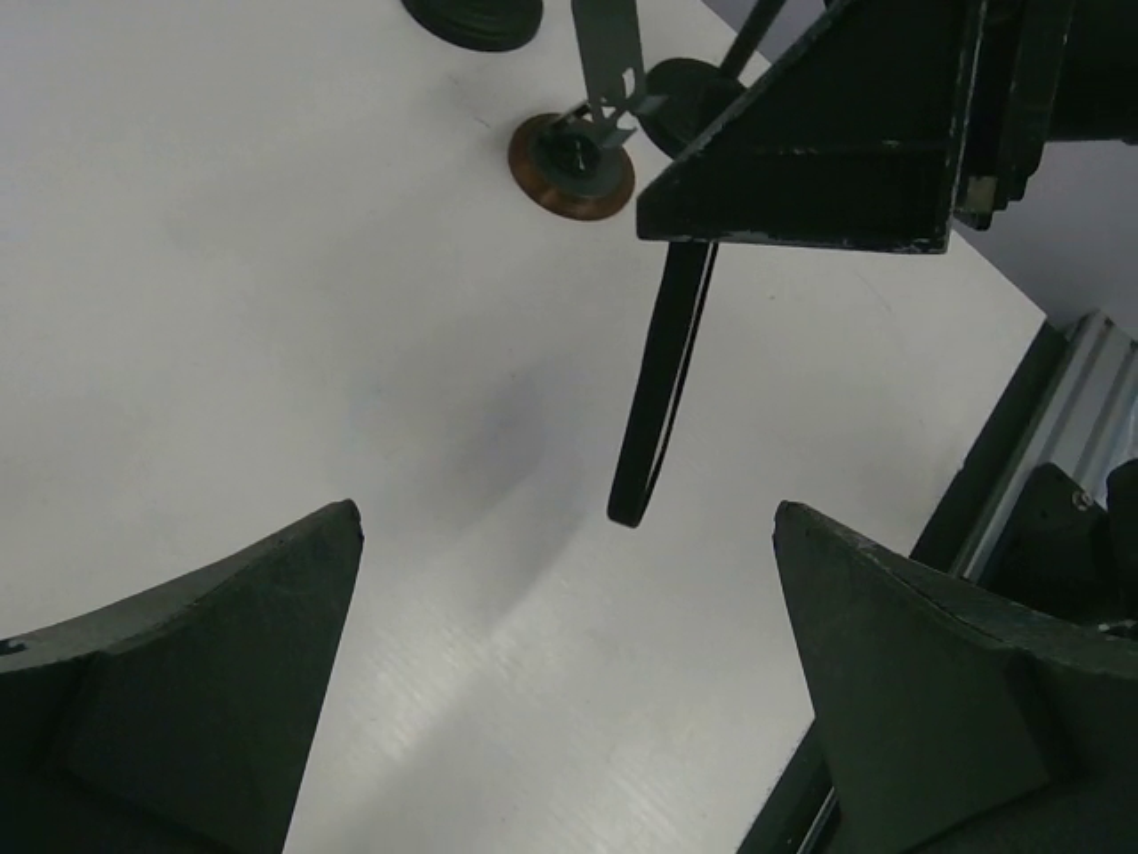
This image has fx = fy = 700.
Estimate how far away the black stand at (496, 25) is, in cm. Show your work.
True span ~ 8.8 cm
Opposite edges: (422, 25), (537, 25)
Apparent span = 537 - 422 = 115 px
Distance from the camera = focal length * true span / apparent span = 700 * 8.8 / 115 = 53.6 cm
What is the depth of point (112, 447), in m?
0.328
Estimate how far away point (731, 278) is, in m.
0.500
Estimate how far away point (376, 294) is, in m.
0.405
